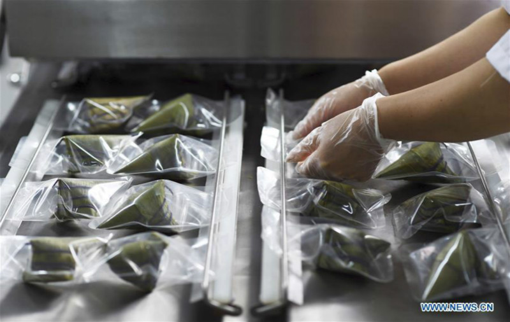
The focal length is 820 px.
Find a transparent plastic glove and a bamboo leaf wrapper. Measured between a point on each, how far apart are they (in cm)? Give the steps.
Transparent plastic glove: pixel (343, 146), depth ≈ 116.2 cm
Bamboo leaf wrapper: pixel (421, 166), depth ≈ 118.3 cm
Gap in the image plane ≈ 11.8 cm
Depth gap = 118.3 - 116.2 = 2.1 cm
Total distance = √(gap in the image plane² + depth gap²) = √(11.8² + 2.1²) = 12.0 cm
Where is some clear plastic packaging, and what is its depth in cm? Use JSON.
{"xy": [334, 247], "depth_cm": 105.8}
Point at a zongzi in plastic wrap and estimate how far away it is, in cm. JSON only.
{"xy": [324, 200], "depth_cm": 113.3}
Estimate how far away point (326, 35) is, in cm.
135.5
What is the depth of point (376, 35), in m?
1.355
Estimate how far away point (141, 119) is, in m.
1.338
